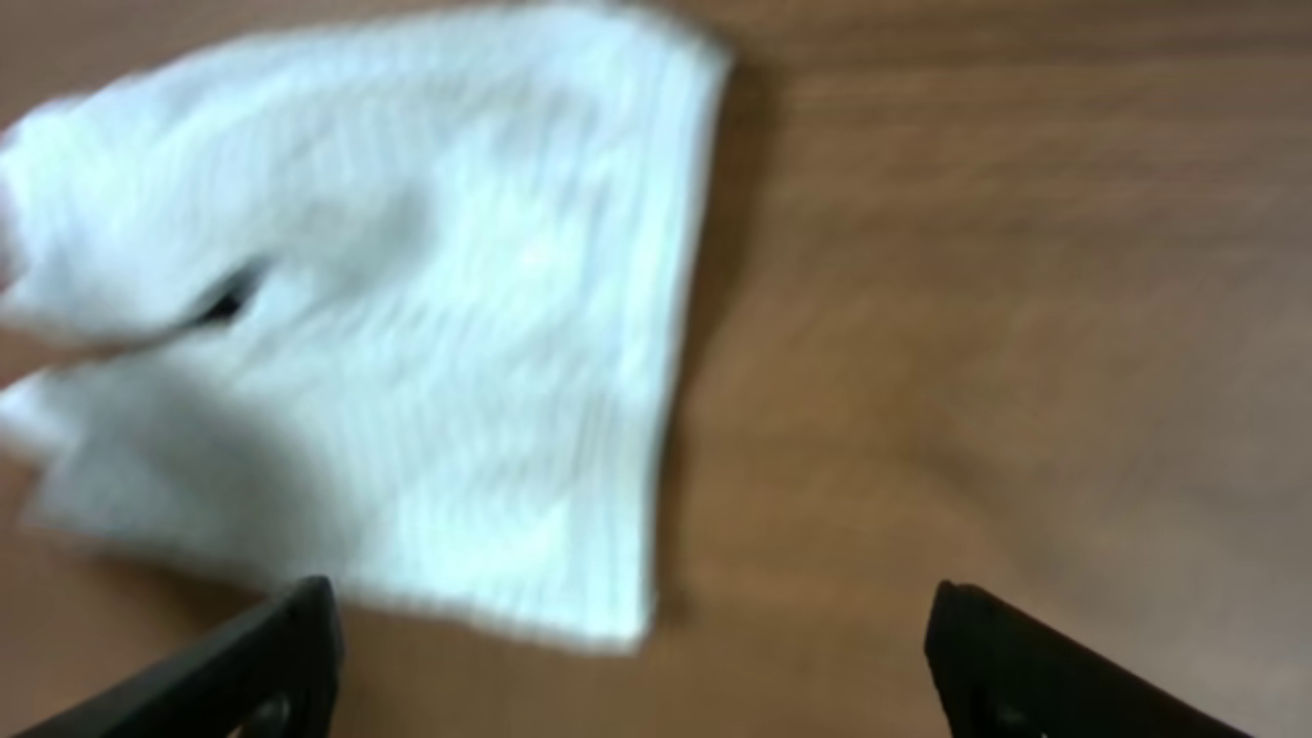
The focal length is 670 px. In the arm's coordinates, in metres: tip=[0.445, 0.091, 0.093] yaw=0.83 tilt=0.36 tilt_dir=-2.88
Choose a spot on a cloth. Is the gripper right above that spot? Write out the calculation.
Cloth: pixel (435, 165)
Where the gripper would land: (759, 407)
Offset right in the picture: about -0.105 m
Offset up in the picture: about 0.068 m
Picture right, in the arm's axes = (cos(yaw), sin(yaw)) = (cos(0.83), sin(0.83)) = (0.675, 0.738)
Picture up, in the arm's axes = (-sin(yaw), cos(yaw)) = (-0.738, 0.675)
Move = offset right * picture right + offset up * picture up = -0.105 * (0.675, 0.738) + 0.068 * (-0.738, 0.675) = (-0.121, -0.032) m
Target = tip + move = (0.445, 0.091) + (-0.121, -0.032) = (0.324, 0.059) m
Length of the move = sqrt((-0.121)^2 + (-0.032)^2) = 0.125 m
Lined up (within 0.02 m)? 0.125 >= 0.02, so no
